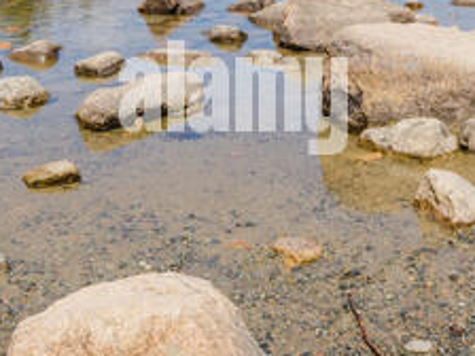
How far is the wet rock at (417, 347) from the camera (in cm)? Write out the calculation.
Endpoints: (403, 345), (435, 347)
Physical size ≈ 19.3 cm
Size in pixels = √((435 − 403)² + (347 − 345)²) = 32 px
Focal length ≈ 610 px
Distance = focal length × physical size / size in pixels = 610 × 19.3 / 32 = 367.9 cm
